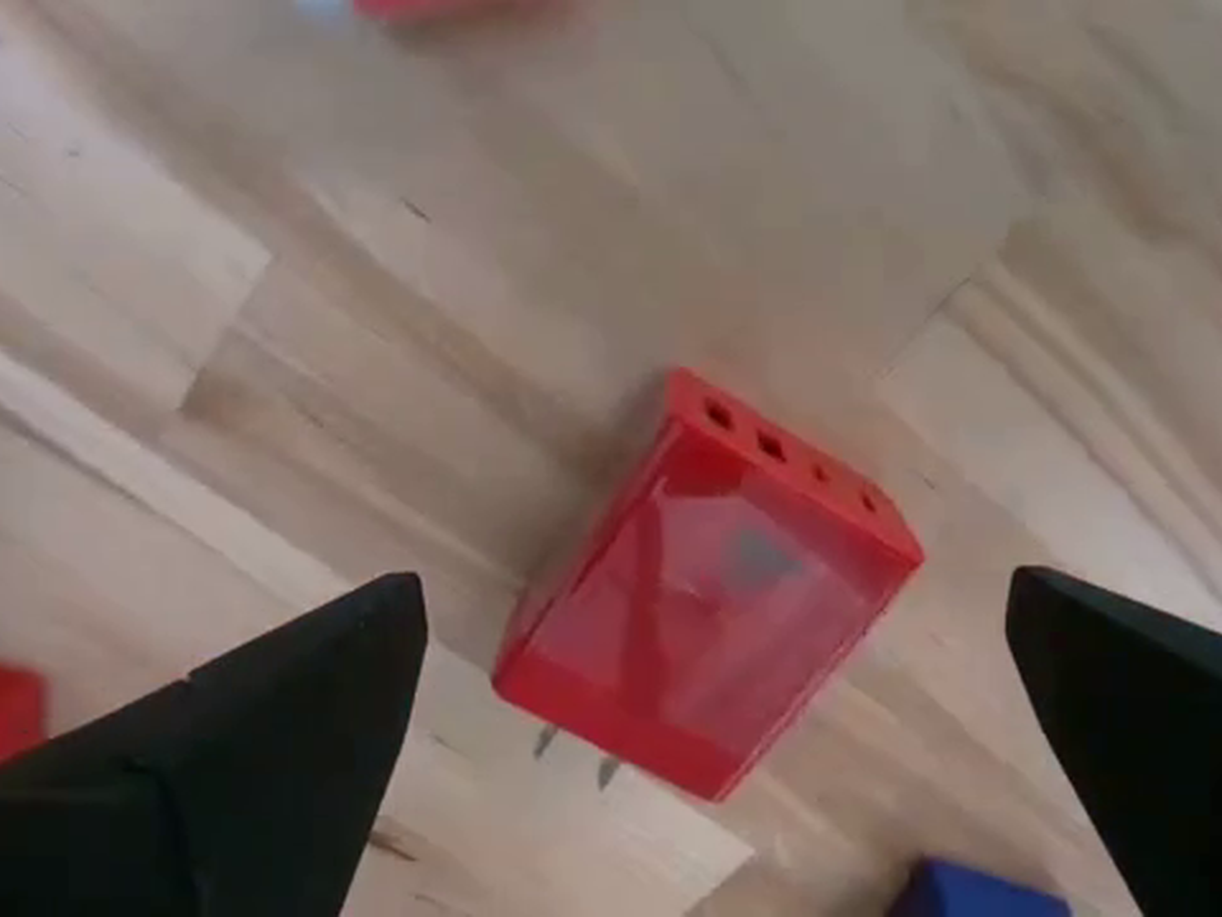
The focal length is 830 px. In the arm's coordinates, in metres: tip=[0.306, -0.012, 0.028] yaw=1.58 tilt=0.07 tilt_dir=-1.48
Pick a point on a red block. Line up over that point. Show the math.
Red block: pixel (706, 620)
Spot straight below the gripper: (734, 537)
Error right in the picture ≈ -0.004 m
Error up in the picture ≈ -0.015 m
Picture right, in the arm's axes = (cos(yaw), sin(yaw)) = (cos(1.58), sin(1.58)) = (-0.009, 1.000)
Picture up, in the arm's axes = (-sin(yaw), cos(yaw)) = (-1.000, -0.009)
Move = error right × picture right + error up × picture up = -0.004 × (-0.009, 1.000) + (-0.015) × (-1.000, -0.009) = (0.015, -0.004) m
Target = tip + move = (0.306, -0.012) + (0.015, -0.004) = (0.321, -0.016) m
Length of the move = √(0.015² + (-0.004)²) = 0.016 m
Lined up before the move (within 0.02 m)? 0.016 < 0.02, so yes
